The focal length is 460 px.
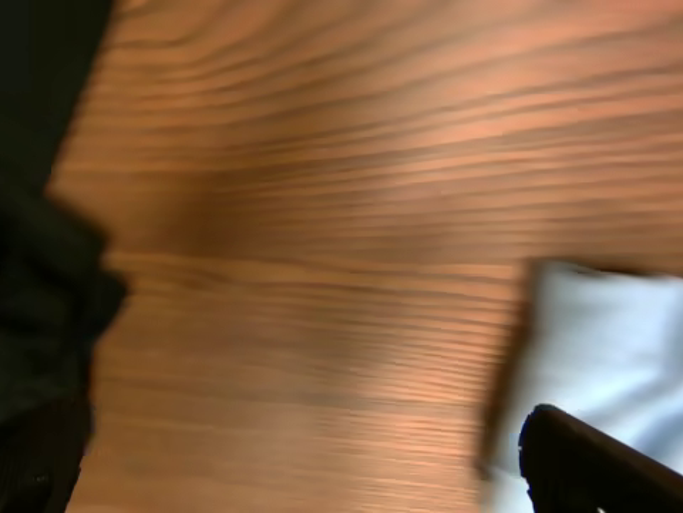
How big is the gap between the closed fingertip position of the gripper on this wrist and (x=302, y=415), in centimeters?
15.9

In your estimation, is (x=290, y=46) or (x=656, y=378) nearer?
(x=290, y=46)

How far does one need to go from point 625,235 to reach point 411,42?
0.126m

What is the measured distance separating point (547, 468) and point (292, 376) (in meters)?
0.165

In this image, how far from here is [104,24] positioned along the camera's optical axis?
0.639ft

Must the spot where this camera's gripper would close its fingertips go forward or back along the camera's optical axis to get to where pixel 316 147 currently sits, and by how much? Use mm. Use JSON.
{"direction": "forward", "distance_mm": 114}

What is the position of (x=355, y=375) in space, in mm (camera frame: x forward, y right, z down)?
(237, 7, 61)

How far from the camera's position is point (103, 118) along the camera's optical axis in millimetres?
208

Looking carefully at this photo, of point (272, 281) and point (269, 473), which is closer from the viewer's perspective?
point (272, 281)

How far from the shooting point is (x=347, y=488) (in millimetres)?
256

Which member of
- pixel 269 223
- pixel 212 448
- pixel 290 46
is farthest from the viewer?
pixel 212 448

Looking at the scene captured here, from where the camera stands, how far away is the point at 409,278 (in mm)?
222

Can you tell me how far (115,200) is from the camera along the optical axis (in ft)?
0.715

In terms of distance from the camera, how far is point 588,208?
21.1cm

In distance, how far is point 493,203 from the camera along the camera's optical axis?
21.1cm

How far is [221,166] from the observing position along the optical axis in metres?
0.212

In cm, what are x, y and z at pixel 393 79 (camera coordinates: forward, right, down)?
(19.9, 2.2, -7.6)

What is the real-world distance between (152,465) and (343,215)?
7.20 inches

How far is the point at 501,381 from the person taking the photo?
0.234 meters

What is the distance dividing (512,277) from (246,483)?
0.600ft

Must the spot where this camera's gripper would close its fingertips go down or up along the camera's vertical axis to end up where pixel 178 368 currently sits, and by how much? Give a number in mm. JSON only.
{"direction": "down", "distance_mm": 26}

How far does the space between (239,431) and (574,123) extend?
22.1 centimetres

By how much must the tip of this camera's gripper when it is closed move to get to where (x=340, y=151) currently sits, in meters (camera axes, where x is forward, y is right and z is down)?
(0.114, 0.008, -0.081)

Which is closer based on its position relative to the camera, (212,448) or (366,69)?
(366,69)

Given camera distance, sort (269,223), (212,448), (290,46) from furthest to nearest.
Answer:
(212,448) > (269,223) > (290,46)

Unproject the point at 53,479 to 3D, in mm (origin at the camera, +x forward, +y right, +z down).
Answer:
(80, -53, 41)

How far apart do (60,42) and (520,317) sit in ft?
0.801
